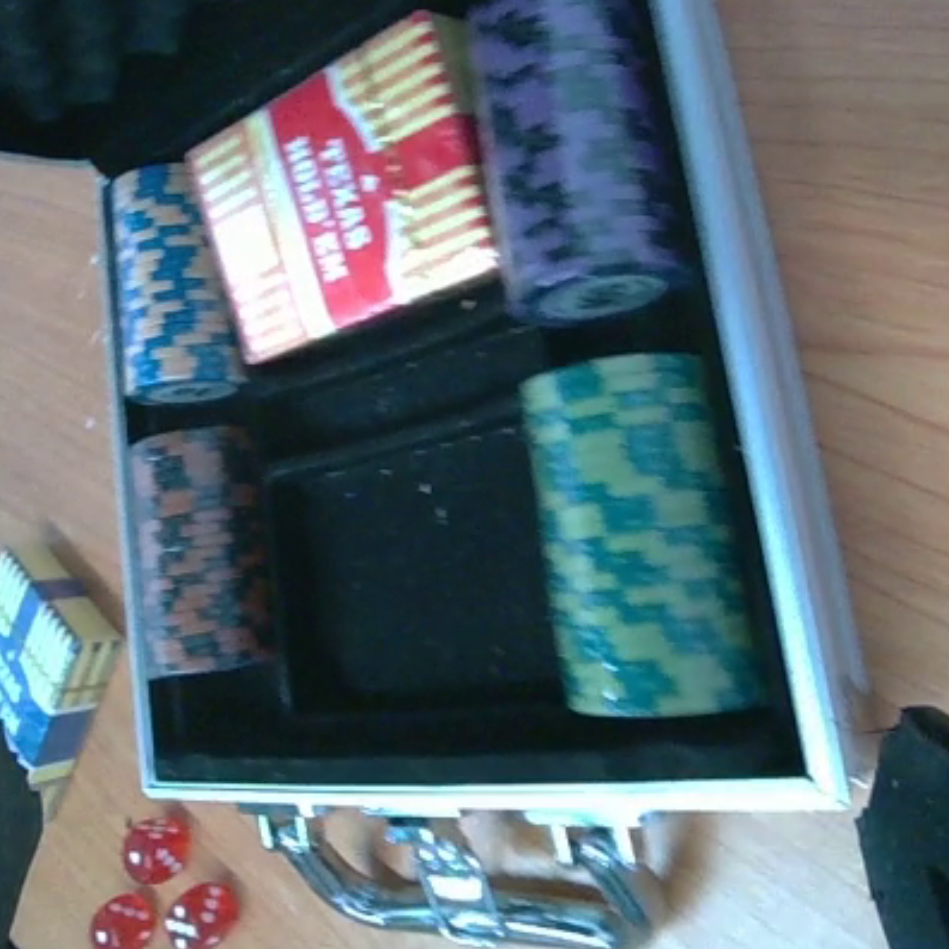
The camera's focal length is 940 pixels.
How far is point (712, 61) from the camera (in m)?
0.205
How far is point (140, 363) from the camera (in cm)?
27.8
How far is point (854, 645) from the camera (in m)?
0.188
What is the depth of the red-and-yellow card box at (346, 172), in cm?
24.6
